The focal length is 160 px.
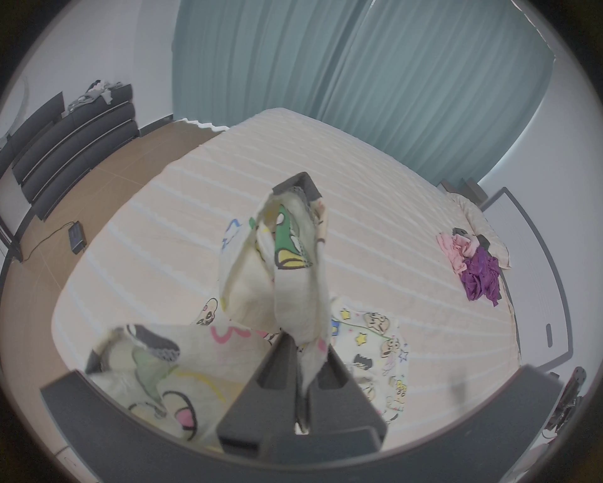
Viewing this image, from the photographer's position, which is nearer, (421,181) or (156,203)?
(156,203)

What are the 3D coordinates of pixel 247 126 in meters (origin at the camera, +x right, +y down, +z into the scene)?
(-0.237, -0.514, 0.613)

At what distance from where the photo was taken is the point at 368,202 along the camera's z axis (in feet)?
1.689

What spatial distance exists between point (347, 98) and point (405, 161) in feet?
2.475

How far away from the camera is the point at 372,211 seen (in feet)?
1.624

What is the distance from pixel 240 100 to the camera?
1.166 m

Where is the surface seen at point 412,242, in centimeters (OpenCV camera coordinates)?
(37.2, 0.3, 47.6)

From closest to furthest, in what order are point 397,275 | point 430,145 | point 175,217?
1. point 175,217
2. point 397,275
3. point 430,145

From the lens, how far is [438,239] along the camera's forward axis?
1.815 ft

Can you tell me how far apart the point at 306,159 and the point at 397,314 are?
55.4 centimetres

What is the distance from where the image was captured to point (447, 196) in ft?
3.481

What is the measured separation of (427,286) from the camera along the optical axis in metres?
0.389

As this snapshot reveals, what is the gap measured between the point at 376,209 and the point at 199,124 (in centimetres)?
202.0

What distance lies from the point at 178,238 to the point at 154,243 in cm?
5.1

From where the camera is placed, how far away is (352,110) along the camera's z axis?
106.1 centimetres

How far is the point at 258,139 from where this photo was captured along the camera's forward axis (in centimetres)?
55.9

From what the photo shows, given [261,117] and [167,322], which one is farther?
[261,117]

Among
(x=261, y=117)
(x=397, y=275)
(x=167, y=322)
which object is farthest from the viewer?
(x=261, y=117)

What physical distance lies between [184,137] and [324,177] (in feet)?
5.264

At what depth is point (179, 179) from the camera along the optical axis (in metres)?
0.344

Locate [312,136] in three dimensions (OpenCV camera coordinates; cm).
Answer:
(5.7, -51.5, 71.5)

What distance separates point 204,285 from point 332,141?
84.3 centimetres
